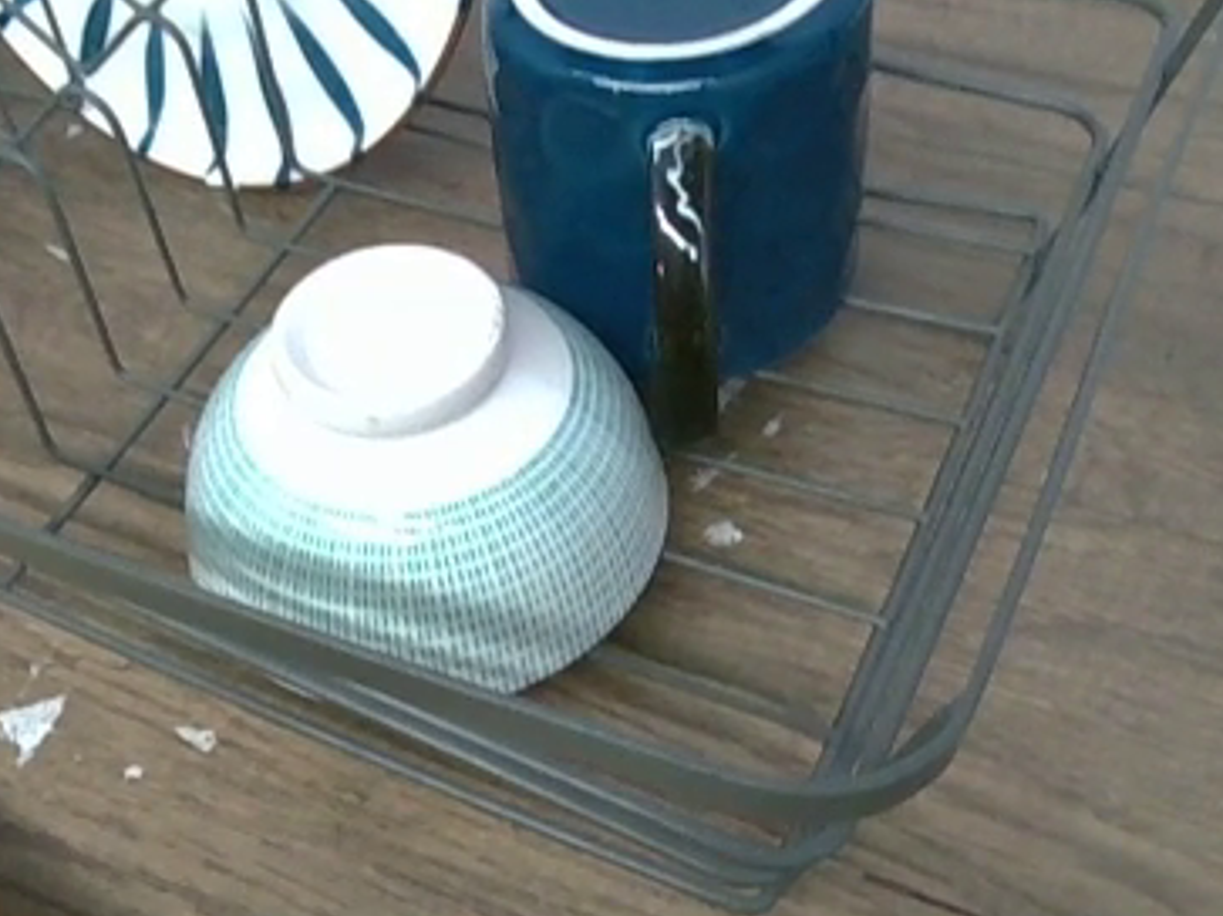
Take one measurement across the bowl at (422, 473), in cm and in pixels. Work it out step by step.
Actual span ≈ 10.2 cm
Edges: (220, 382), (663, 543)
Apparent span = √((663 - 220)² + (543 - 382)²) = 471 px
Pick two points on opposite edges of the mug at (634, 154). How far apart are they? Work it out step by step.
Actual span ≈ 8.1 cm
Edges: (496, 154), (864, 154)
Apparent span = 864 - 496 = 368 px
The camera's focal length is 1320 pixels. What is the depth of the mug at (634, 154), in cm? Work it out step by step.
Distance = focal length × actual span / apparent span = 1320 × 8.1 / 368 = 29.1 cm
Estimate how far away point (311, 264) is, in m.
0.392
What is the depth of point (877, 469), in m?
0.329
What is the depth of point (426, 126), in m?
0.421
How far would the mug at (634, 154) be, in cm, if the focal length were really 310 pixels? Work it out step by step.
Distance = focal length × actual span / apparent span = 310 × 8.1 / 368 = 6.8 cm
